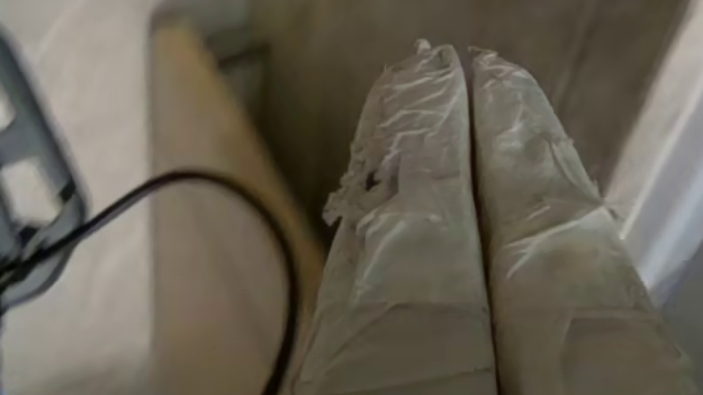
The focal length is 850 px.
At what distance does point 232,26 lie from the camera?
3.474 ft

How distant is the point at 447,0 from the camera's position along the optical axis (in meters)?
0.65

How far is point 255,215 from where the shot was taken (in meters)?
0.86

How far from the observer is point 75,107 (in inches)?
41.85
